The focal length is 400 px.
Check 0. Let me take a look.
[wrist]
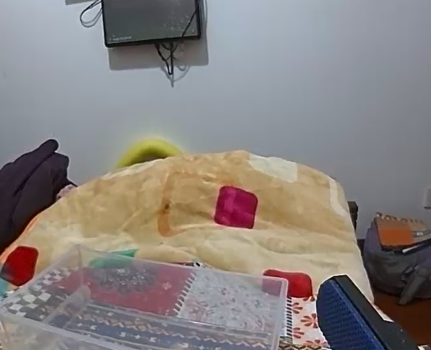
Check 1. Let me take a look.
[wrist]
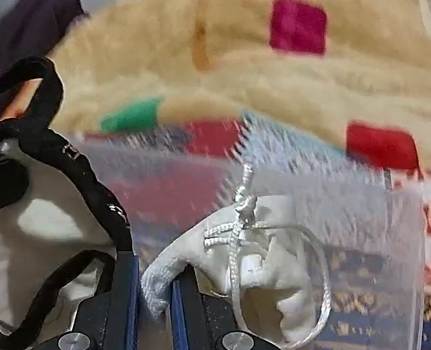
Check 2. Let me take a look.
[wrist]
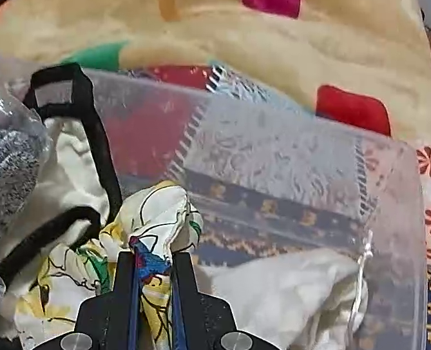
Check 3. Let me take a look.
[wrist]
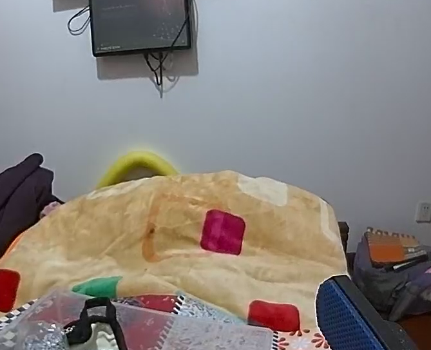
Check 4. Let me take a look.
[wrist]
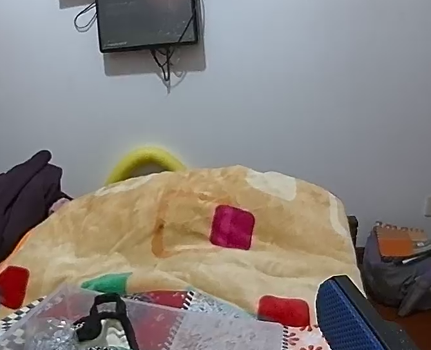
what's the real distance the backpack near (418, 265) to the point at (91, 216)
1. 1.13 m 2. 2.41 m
1. 1.13 m
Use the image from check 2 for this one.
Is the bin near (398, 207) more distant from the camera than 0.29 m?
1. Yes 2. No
2. No
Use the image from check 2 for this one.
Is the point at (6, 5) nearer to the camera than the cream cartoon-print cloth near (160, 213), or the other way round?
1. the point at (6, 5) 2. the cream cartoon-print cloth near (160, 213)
2. the cream cartoon-print cloth near (160, 213)
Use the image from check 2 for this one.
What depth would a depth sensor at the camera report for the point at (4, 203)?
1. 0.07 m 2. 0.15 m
2. 0.15 m
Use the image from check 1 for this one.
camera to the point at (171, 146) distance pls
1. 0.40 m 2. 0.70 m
1. 0.40 m
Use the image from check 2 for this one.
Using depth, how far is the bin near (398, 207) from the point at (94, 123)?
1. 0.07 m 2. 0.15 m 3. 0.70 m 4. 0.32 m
2. 0.15 m
